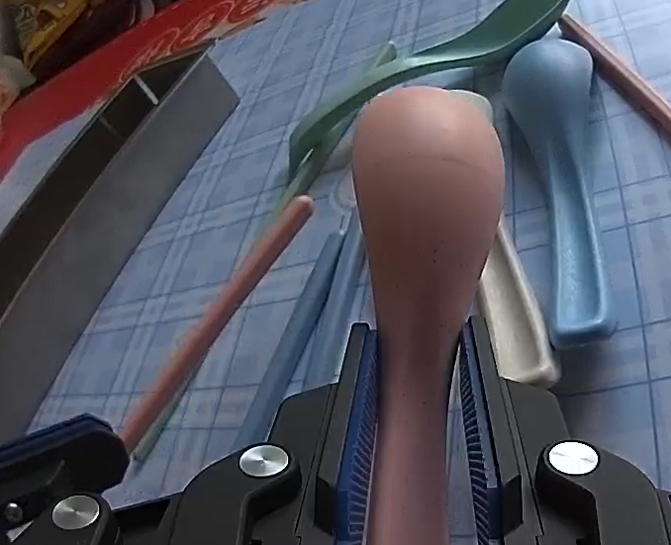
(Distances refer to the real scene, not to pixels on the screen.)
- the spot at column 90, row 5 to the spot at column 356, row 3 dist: 29.0 inches
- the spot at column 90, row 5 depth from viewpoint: 35.5 inches
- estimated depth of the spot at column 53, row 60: 34.8 inches
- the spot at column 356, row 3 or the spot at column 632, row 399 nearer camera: the spot at column 632, row 399
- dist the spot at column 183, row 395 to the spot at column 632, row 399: 6.0 inches
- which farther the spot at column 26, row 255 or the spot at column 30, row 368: the spot at column 26, row 255
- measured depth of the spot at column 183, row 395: 8.5 inches
